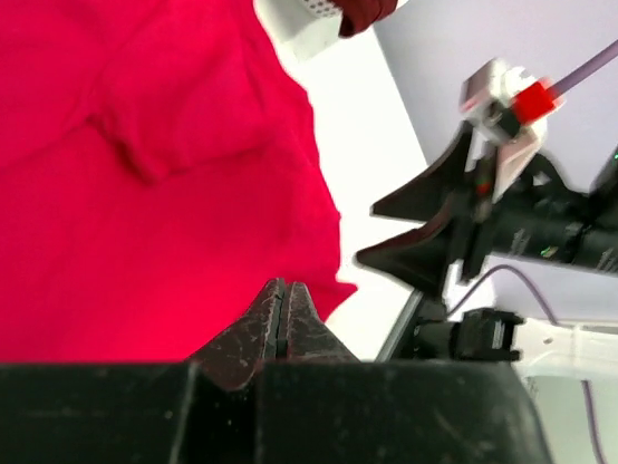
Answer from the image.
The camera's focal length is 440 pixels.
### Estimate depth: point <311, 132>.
19.7 in

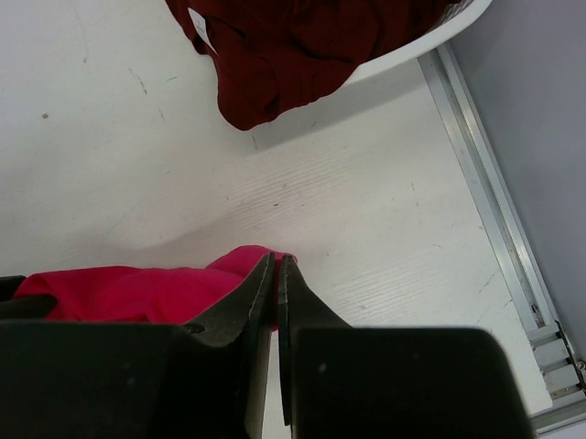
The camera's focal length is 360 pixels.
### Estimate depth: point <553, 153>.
12.5 in

